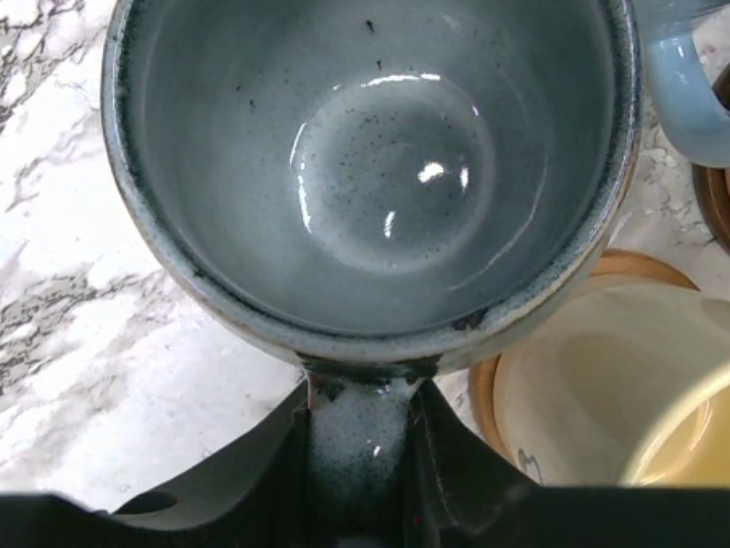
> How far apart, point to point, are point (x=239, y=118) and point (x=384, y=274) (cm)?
Close to 4.3 cm.
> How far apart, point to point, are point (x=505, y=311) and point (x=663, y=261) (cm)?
Close to 13.9 cm.
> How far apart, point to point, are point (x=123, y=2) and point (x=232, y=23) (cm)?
Close to 2.1 cm.
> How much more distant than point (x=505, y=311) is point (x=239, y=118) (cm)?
About 3.6 cm.
